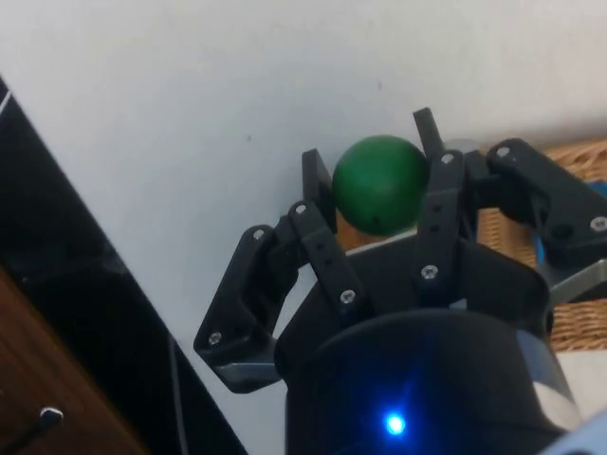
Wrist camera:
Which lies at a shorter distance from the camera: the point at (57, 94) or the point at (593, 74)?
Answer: point at (593, 74)
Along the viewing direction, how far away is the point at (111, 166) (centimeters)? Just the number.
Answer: 50.9
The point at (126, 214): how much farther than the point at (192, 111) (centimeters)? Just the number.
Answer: 8.5
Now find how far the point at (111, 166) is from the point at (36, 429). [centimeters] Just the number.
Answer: 57.8
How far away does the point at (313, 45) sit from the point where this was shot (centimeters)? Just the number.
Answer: 40.5
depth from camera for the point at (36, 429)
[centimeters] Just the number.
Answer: 89.2
